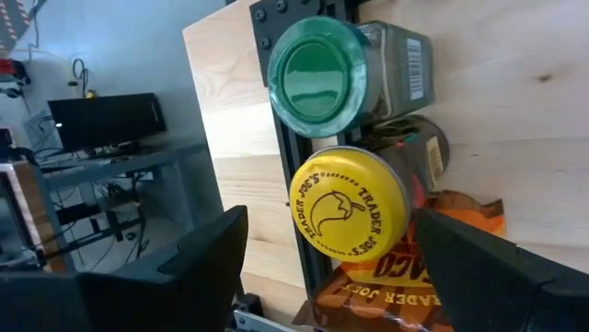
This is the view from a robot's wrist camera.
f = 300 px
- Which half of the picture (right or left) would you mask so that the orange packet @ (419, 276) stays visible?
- left
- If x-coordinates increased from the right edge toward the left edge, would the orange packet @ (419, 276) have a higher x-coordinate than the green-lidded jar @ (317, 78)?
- no
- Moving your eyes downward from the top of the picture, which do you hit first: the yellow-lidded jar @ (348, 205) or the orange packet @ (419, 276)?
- the yellow-lidded jar
